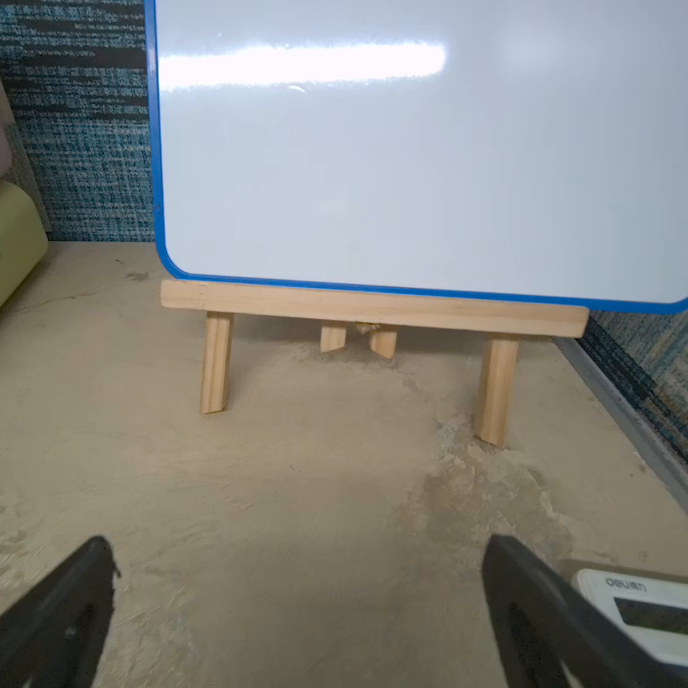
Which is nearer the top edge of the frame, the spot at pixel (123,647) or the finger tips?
The finger tips are closer to the top edge than the spot at pixel (123,647).
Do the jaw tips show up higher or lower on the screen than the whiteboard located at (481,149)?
The jaw tips are lower in the 2D image.
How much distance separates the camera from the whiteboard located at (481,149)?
It's 19.5 centimeters away.
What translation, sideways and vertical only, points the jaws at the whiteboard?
8.9 centimeters right and 8.2 centimeters up should do it.
